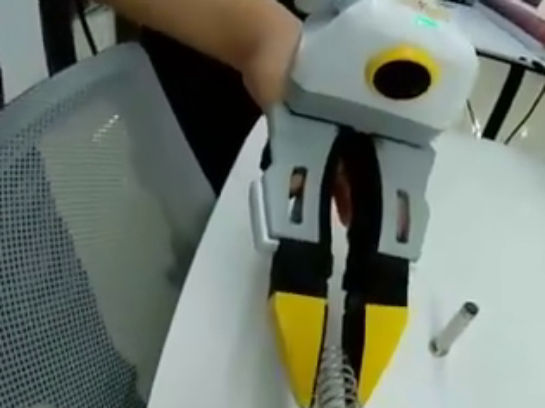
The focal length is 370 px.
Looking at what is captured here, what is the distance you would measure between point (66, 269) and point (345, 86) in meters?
0.192

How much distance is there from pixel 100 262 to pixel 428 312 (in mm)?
251

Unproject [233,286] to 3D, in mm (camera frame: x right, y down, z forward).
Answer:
(-31, 63, 278)

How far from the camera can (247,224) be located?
33.0 centimetres

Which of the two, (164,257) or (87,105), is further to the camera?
(164,257)

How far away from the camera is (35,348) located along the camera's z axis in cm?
17.2

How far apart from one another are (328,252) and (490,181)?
0.372 metres

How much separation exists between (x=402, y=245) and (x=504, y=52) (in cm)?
45.3

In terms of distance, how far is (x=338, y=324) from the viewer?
255 millimetres

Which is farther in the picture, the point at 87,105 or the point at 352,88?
the point at 87,105

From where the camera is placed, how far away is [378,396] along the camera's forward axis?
8.30 inches

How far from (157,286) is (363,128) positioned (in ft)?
0.655

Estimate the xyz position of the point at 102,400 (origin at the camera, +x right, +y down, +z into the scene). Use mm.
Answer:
(-120, 123, 200)

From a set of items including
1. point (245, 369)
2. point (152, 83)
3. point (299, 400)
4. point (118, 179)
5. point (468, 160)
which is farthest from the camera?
point (468, 160)

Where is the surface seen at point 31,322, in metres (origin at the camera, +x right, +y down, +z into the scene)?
(-0.147, 0.061, 0.175)

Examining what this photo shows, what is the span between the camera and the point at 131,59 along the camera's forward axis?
26.4 centimetres

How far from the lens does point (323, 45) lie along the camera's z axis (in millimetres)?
129

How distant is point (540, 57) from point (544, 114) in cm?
341.3

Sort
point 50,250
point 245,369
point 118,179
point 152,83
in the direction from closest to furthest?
point 50,250
point 245,369
point 118,179
point 152,83

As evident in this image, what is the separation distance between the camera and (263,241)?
0.148m

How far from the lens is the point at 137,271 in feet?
0.852

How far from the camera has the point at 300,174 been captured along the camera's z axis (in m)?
0.161

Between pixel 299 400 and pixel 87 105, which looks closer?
pixel 299 400
